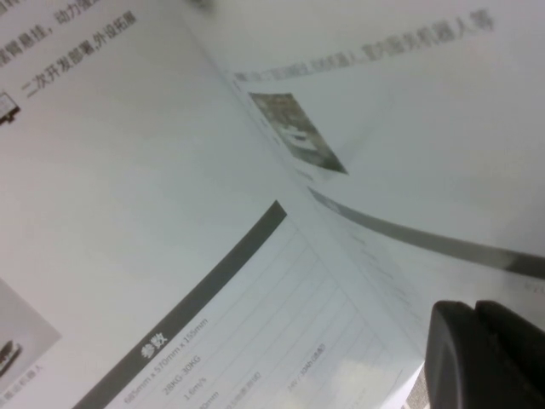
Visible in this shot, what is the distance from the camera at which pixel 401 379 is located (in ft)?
0.77

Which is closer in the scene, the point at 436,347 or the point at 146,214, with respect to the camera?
the point at 436,347

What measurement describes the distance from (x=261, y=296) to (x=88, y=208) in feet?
0.24

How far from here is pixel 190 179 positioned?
178mm

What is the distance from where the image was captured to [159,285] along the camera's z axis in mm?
172

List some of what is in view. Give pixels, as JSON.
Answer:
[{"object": "page", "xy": [426, 128]}]

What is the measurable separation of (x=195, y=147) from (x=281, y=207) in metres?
0.04

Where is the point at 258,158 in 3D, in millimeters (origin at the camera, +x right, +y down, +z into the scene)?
(-4, -20, 192)

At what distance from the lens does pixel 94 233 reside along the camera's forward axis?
160 mm

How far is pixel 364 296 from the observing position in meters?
0.22

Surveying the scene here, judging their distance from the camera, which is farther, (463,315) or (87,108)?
(87,108)

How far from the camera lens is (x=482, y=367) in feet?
0.27

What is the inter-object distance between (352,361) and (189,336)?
3.04 inches

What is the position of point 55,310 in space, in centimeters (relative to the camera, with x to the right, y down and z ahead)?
(-6.4, 3.0, 15.4)

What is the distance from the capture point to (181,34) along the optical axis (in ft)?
0.57

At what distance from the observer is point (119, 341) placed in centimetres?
16.5

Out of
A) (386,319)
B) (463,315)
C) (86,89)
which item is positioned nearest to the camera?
(463,315)

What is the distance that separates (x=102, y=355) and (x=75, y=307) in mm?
18
